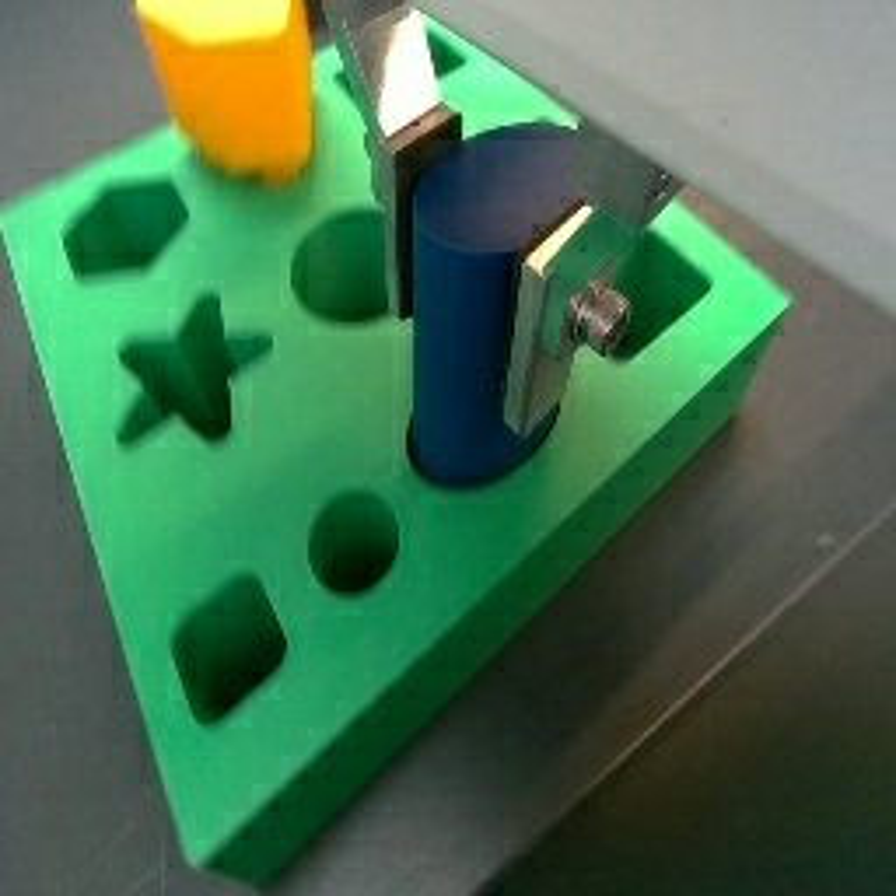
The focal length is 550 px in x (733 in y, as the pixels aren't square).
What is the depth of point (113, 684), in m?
0.196
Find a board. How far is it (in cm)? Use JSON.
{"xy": [666, 407], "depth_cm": 18.0}
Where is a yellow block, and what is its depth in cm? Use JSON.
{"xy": [229, 85], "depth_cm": 20.3}
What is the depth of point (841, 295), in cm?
26.9
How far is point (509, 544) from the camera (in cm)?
16.1
